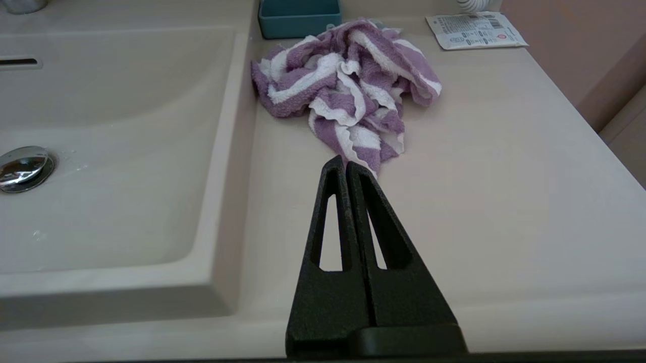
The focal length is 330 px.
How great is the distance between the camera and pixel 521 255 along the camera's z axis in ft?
0.883

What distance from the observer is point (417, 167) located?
0.330 m

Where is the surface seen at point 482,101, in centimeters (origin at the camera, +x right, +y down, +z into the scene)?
(18.8, -10.2, 38.3)

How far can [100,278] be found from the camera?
0.214m

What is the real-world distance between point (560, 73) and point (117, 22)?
743 mm

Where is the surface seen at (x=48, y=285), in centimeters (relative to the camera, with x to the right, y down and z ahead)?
(-18.2, 6.5, 21.2)

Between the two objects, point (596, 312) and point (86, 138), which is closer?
point (596, 312)

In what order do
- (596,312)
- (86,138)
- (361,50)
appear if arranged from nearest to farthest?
(596,312) < (361,50) < (86,138)

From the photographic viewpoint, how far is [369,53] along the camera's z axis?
13.51 inches

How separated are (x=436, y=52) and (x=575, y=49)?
1.091 feet

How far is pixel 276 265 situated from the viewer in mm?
275

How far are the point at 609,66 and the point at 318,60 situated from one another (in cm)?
62.0

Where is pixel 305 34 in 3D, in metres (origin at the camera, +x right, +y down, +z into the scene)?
(-0.026, -0.216, 0.456)

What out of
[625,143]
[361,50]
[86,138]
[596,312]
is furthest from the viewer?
[625,143]

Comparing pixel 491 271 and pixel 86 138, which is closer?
pixel 491 271

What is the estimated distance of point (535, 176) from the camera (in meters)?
0.317

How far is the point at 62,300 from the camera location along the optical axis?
21.9cm

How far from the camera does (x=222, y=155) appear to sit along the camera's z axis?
270 mm

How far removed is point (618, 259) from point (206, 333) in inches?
13.18

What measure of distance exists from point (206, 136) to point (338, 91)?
16.4 centimetres

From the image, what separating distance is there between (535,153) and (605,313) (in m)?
0.161

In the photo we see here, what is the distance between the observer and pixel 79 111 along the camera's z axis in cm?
44.5
